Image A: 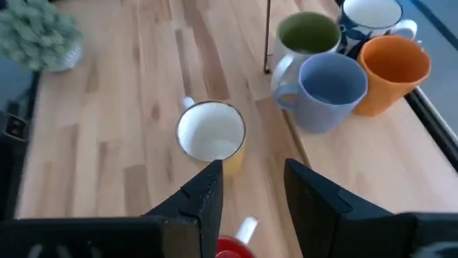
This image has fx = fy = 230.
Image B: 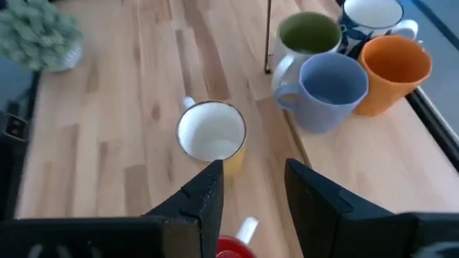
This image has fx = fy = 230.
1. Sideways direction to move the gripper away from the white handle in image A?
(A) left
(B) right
(A)
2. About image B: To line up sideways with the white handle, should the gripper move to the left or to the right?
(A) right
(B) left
(A)
